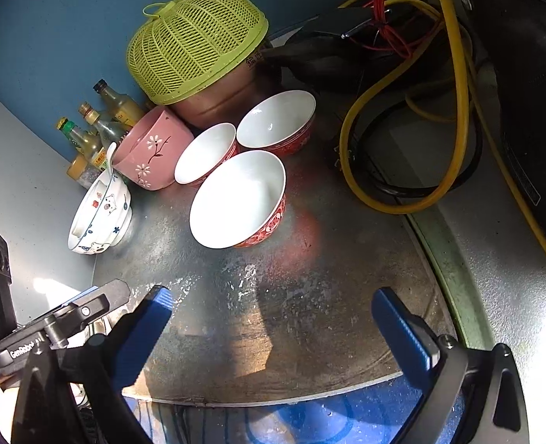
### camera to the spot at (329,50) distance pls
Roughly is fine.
about 8 in

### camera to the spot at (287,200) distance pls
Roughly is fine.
about 10 in

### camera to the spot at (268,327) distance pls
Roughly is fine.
about 8 in

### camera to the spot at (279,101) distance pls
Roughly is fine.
about 12 in

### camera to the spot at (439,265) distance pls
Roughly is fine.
about 6 in

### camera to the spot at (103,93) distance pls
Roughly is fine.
about 15 in

